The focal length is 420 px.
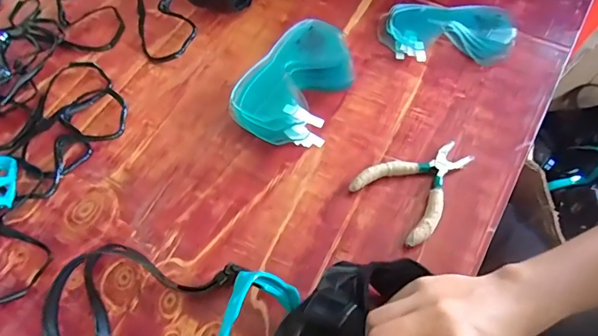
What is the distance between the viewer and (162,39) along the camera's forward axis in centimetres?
57.9

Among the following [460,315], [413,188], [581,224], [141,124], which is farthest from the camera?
[581,224]

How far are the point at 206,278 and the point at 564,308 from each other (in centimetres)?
30.4

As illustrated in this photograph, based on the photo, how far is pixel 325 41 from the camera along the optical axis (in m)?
0.494

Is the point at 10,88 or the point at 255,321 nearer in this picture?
the point at 255,321

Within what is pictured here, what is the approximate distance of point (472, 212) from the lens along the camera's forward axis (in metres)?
0.438

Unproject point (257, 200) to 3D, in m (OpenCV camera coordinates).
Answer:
(-0.045, 0.035, 0.450)

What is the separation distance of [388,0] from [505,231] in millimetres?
363

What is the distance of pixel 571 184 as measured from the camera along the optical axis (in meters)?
0.740

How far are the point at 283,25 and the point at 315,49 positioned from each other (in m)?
0.113

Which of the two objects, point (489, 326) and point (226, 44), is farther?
point (226, 44)

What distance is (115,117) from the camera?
51.0 centimetres

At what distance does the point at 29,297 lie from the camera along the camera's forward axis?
0.398 metres

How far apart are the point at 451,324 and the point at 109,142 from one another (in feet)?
1.334

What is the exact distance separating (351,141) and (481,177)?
14.4 centimetres

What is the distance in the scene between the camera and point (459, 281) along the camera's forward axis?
331 millimetres

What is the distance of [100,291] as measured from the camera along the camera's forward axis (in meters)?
0.403

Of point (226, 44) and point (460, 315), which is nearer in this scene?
point (460, 315)

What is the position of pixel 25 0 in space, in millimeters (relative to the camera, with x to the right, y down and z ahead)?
(-395, -241, 605)

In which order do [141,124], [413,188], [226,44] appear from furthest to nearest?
[226,44]
[141,124]
[413,188]

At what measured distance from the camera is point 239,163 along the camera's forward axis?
0.473 m

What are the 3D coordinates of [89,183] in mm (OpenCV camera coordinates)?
(-232, 17, 461)

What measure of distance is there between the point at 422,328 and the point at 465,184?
20.9cm
